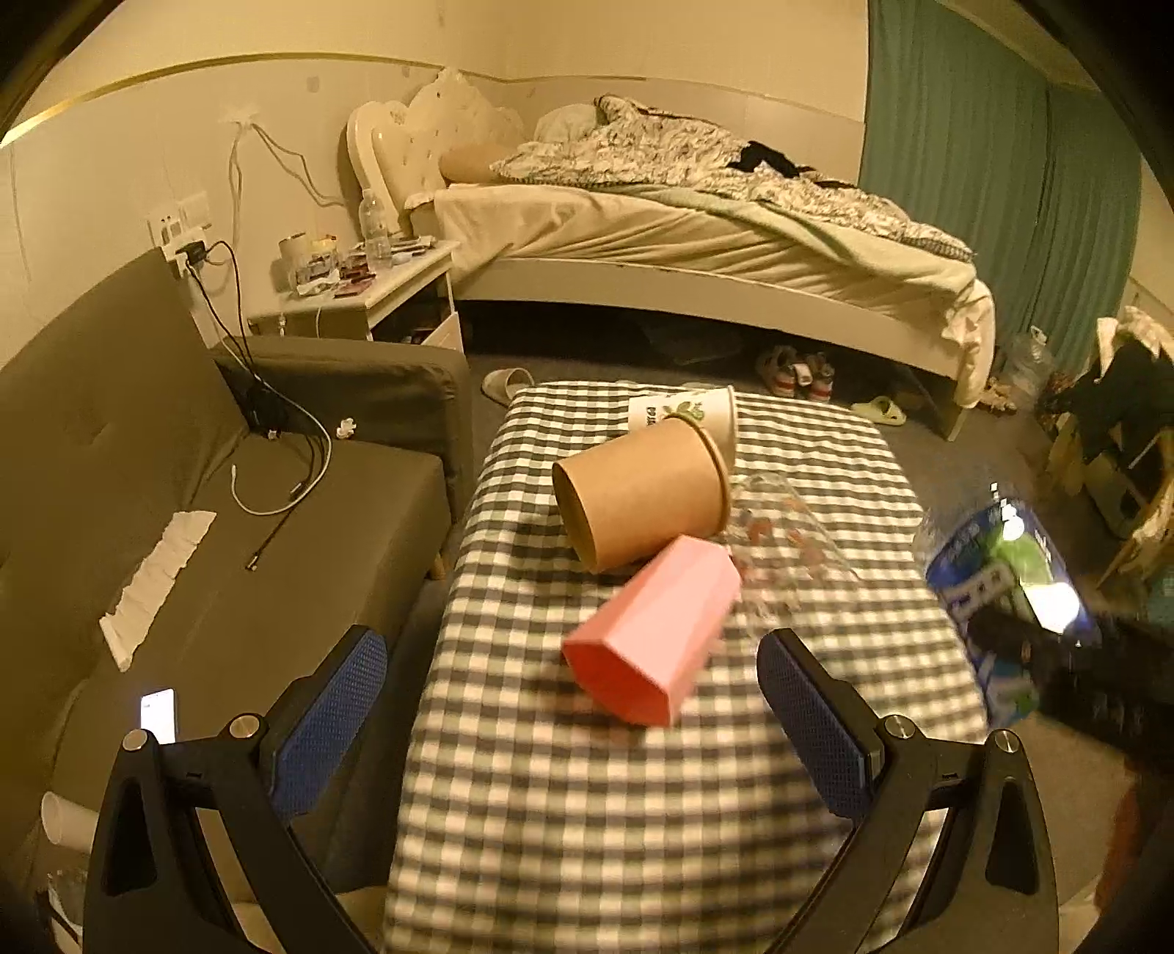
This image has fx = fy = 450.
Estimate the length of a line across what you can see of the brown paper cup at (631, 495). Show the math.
Physical size ≈ 10.9 cm
Opposite edges: (563, 518), (724, 464)
Apparent size = sqrt((724 - 563)^2 + (518 - 464)^2) = 170 px
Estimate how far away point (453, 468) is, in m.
0.751
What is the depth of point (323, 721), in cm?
7.6
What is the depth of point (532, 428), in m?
0.394
